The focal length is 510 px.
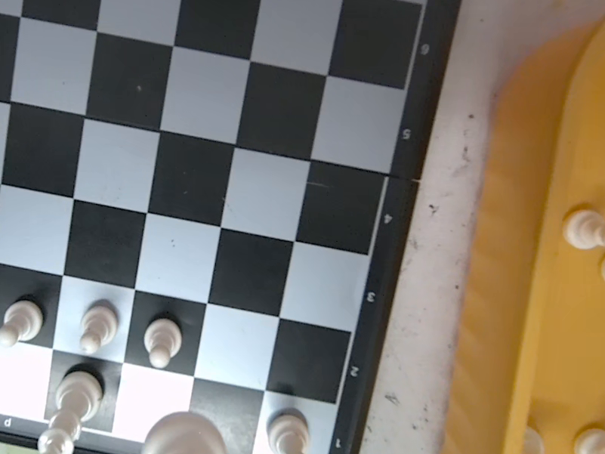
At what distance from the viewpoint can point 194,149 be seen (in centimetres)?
20.5

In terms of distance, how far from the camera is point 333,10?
0.208 metres

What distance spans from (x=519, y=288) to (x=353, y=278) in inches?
2.39

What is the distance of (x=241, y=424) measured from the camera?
0.746 ft

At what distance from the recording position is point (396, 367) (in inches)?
10.07

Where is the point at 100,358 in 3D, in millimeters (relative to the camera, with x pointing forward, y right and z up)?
(211, -89, -54)

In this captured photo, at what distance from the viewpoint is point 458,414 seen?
0.240m

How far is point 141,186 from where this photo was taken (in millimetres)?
203

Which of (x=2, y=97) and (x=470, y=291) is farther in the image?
(x=470, y=291)

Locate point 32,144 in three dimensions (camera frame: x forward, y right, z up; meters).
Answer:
(0.191, -0.112, 0.032)

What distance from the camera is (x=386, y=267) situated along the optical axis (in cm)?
22.9

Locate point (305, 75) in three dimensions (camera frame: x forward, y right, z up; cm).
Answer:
(21.0, -0.1, 5.7)

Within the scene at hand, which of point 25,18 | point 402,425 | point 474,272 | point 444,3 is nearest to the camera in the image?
point 25,18

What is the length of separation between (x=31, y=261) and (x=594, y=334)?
252 millimetres

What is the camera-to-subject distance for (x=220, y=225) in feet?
0.696

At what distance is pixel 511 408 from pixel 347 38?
137 mm

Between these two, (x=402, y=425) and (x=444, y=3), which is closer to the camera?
(x=444, y=3)

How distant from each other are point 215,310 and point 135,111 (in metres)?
0.086

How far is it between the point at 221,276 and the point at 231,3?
10.5 cm

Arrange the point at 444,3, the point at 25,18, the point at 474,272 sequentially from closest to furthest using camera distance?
the point at 25,18 → the point at 444,3 → the point at 474,272

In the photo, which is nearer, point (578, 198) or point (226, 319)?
point (226, 319)

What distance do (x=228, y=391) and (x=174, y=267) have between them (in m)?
0.057

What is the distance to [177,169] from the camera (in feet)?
0.673
